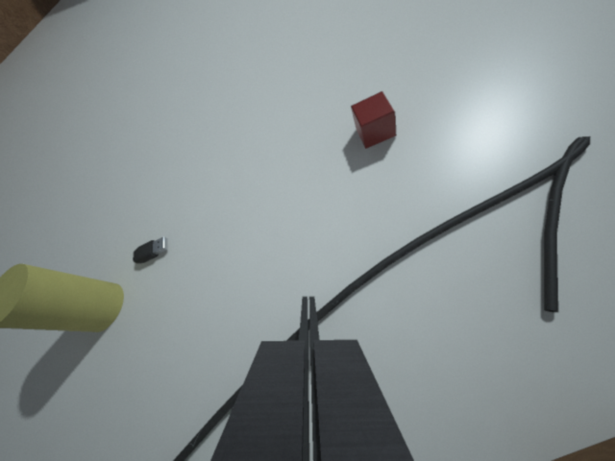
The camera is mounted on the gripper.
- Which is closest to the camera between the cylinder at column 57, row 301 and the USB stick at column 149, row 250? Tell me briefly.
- Closer: the cylinder
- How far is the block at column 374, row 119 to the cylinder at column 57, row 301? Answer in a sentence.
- I'd say 25.3 cm.
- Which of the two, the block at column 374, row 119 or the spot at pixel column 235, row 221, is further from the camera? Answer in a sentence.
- The spot at pixel column 235, row 221 is further away.
